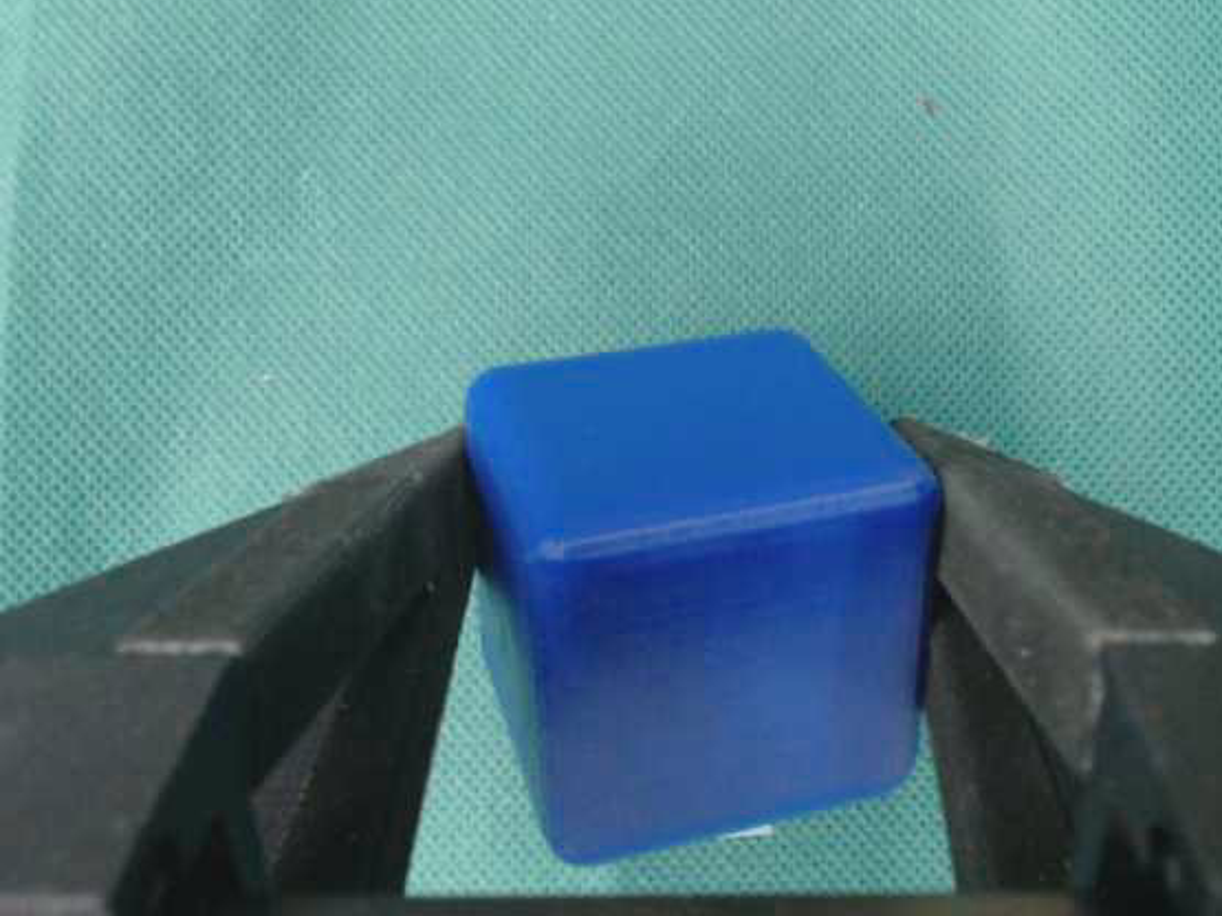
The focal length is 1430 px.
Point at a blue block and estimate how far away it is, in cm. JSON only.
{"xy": [703, 597], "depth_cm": 12.7}
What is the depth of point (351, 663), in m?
0.108
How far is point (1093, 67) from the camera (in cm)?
20.4
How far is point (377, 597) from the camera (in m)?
0.113
